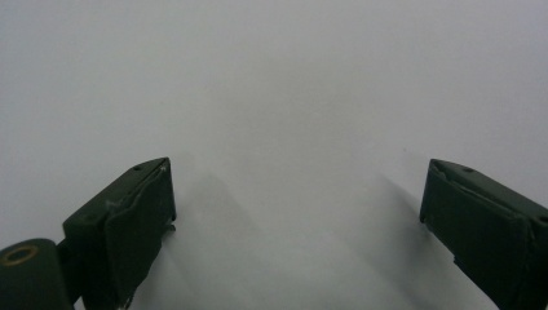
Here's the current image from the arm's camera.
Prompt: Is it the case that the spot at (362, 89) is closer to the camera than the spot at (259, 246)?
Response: No.

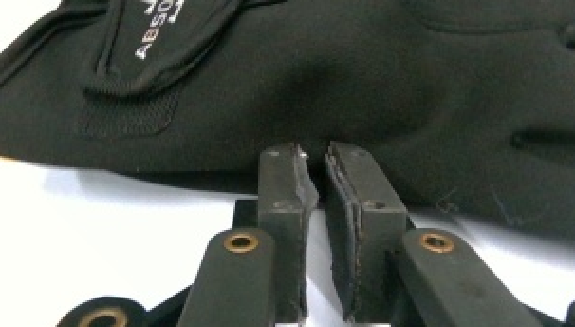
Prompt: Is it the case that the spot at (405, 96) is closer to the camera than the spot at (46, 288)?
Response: Yes.

